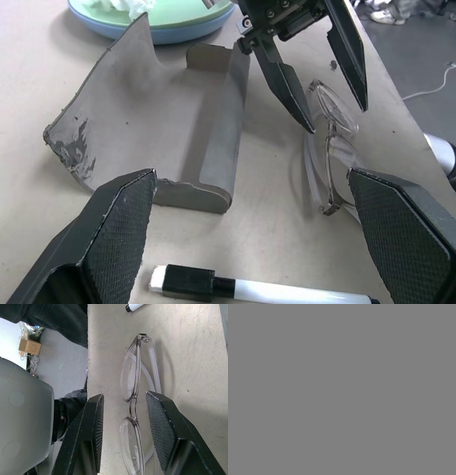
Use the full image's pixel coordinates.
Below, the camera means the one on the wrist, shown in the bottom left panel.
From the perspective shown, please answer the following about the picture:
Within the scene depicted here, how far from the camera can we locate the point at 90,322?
0.197m

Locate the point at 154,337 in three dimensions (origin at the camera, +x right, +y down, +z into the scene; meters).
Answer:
(0.037, -0.046, 0.121)

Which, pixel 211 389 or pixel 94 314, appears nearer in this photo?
pixel 211 389

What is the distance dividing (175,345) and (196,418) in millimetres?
54

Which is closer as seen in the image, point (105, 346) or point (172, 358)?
point (172, 358)

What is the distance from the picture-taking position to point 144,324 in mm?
132

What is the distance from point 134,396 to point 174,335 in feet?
0.185

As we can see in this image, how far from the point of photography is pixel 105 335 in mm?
174

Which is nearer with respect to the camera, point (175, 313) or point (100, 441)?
point (100, 441)

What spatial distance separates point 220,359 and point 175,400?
0.036 metres

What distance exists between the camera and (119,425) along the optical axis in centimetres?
14.2

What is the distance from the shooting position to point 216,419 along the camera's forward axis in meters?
0.082

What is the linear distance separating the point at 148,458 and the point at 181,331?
102mm

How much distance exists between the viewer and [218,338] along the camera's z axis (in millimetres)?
86

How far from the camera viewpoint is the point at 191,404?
3.63 inches

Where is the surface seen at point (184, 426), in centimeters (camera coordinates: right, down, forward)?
(3.2, 1.6, 6.2)

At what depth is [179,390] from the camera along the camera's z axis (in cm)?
9.9
